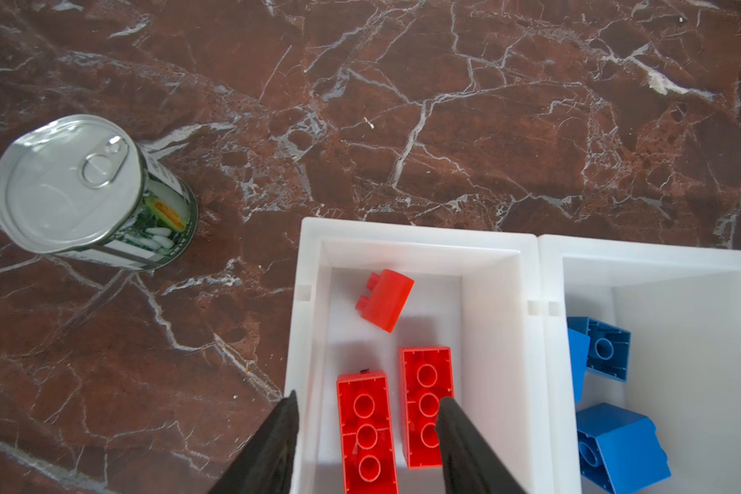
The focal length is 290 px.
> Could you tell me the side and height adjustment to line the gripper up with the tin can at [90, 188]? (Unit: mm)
left 153 mm and up 46 mm
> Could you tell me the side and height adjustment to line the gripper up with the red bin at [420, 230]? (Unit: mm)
right 28 mm and up 33 mm
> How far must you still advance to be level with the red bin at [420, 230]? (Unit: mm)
71 mm
